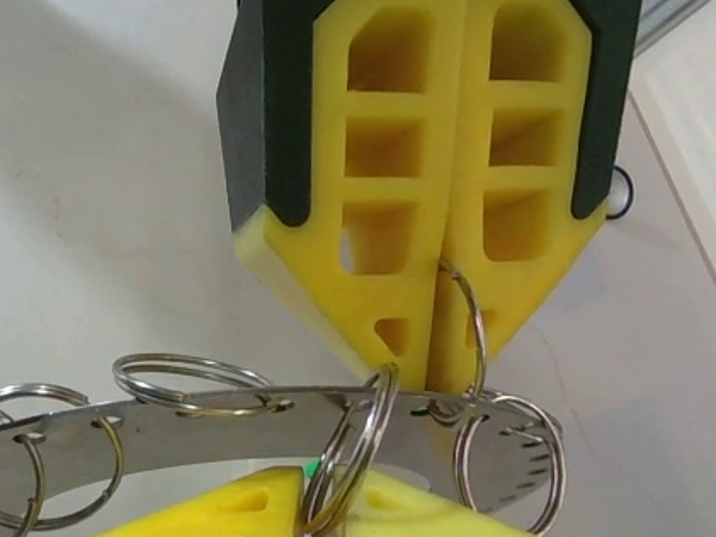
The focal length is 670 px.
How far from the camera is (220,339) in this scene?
281 millimetres

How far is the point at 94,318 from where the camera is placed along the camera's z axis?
0.250 meters

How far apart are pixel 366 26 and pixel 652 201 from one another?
643 mm

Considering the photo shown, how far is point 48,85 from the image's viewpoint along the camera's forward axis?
289 mm

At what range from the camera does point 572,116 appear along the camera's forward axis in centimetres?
9.6

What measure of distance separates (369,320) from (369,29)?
39 millimetres

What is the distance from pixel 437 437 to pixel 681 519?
394 millimetres

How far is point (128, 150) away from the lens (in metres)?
0.299

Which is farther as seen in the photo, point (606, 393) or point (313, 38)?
point (606, 393)

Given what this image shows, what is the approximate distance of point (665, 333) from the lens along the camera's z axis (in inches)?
21.31

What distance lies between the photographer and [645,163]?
0.701m

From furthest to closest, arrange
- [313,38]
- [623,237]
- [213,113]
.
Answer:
[623,237] > [213,113] > [313,38]

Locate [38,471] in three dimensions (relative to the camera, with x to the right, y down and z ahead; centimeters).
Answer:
(-4.8, 3.0, 9.6)

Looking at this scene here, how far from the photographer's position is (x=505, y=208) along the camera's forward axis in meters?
0.103

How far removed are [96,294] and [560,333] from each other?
0.305 m

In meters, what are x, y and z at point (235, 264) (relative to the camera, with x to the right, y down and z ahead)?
(-0.057, -0.002, 0.306)

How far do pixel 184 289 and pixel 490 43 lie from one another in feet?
0.692

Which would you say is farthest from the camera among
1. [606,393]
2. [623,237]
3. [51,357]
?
[623,237]

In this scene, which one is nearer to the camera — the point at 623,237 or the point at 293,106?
the point at 293,106

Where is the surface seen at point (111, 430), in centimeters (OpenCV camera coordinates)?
(-3.5, 2.3, 9.3)

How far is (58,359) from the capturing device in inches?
9.23

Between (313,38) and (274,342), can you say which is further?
(274,342)

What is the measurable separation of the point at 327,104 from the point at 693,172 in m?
0.749
